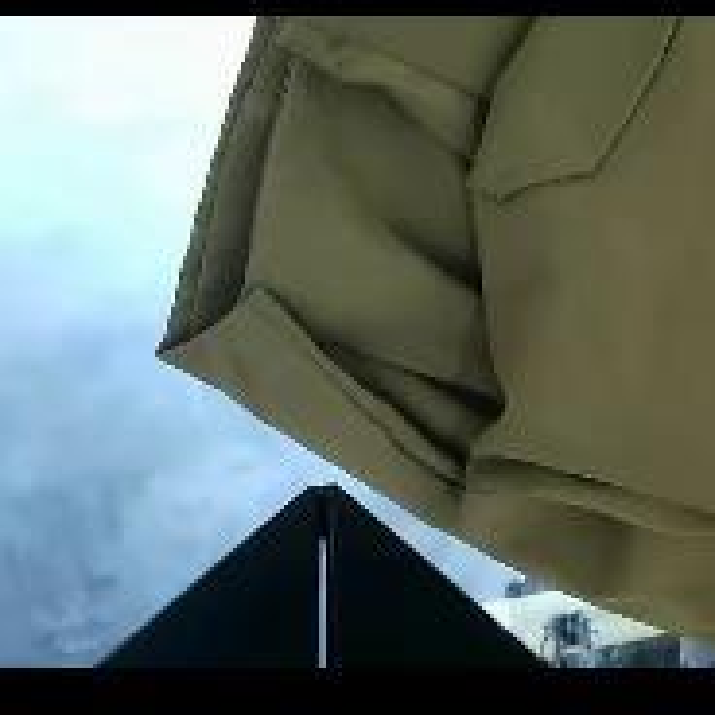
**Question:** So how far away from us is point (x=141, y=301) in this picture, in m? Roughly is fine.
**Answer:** 0.36 m

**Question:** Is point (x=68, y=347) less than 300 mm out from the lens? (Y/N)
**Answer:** N

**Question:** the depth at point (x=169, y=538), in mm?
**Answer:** 366 mm

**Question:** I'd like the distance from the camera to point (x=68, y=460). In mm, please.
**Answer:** 360 mm

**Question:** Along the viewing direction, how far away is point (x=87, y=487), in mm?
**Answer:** 362 mm

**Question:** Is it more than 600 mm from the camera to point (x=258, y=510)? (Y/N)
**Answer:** N

